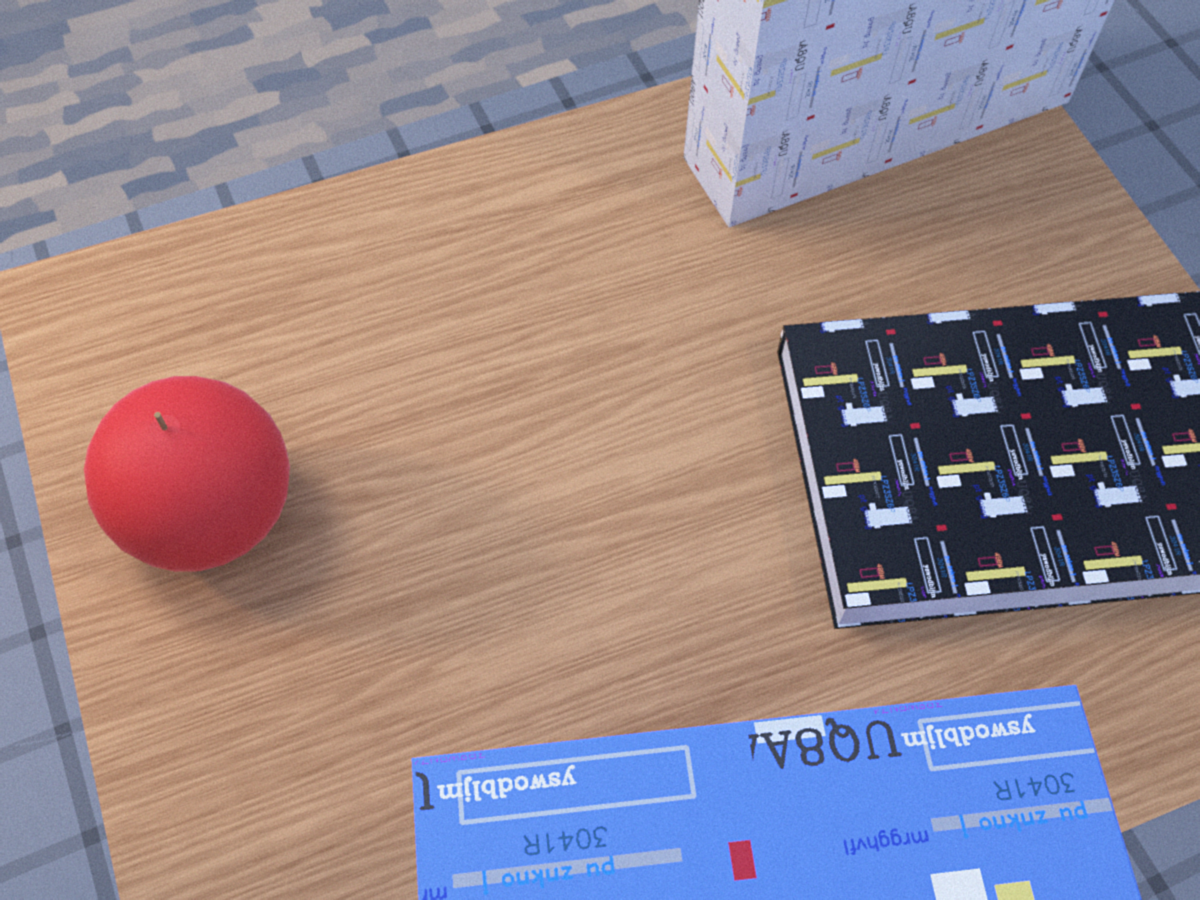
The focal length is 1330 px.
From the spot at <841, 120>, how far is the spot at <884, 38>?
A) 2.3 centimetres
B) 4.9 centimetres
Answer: B)
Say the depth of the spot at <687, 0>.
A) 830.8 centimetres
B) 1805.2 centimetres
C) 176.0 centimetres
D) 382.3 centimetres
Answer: C)
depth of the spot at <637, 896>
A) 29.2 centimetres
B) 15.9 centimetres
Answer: A)
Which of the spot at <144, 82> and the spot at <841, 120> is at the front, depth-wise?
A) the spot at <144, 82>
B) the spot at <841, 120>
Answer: B)
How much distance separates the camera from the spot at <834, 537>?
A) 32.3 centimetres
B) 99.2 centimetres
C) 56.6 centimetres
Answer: C)
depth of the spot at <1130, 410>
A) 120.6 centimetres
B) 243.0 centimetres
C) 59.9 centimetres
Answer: C)
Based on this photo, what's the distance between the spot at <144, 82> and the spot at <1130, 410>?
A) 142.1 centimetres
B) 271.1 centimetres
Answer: A)
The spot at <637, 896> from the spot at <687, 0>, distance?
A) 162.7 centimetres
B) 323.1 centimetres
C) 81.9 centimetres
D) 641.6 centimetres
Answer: A)
